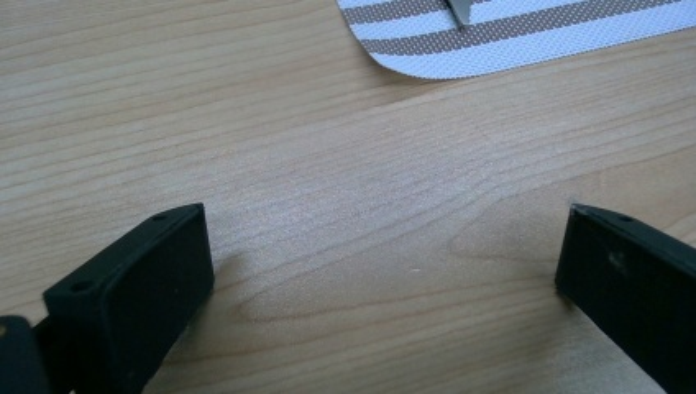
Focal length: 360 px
Query: Figure out whether the spot at 588,20 or the spot at 133,245 is nearer the camera.
(A) the spot at 133,245
(B) the spot at 588,20
Result: (A) the spot at 133,245
Query: What depth does the camera see the spot at 312,58 at?
(A) 3.1 inches
(B) 1.8 inches
(C) 5.2 inches
(D) 8.8 inches
Result: (C) 5.2 inches
Query: Depth comparison between the spot at 670,73 and the spot at 215,276: which is farther?
(A) the spot at 670,73
(B) the spot at 215,276
Result: (A) the spot at 670,73
Query: From the camera, how far is the spot at 609,23?
(A) 1.8 inches
(B) 3.2 inches
(C) 1.1 inches
(D) 5.5 inches
Result: (D) 5.5 inches
Query: Please tell me the depth of the spot at 156,148 as seen from the camera.
(A) 2.6 inches
(B) 4.5 inches
Result: (B) 4.5 inches
